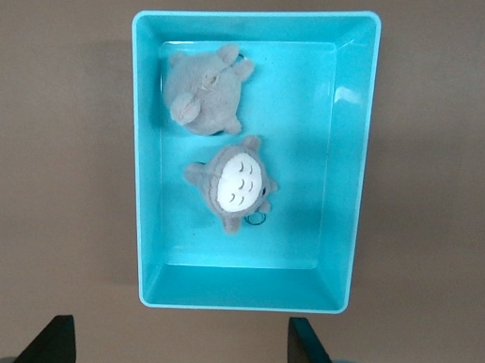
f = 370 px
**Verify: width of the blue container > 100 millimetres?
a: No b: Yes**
b

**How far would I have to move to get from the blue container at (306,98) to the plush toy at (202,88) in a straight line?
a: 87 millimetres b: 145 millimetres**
b

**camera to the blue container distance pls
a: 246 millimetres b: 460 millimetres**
b

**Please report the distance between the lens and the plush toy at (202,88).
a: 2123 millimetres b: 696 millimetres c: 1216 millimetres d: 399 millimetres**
d

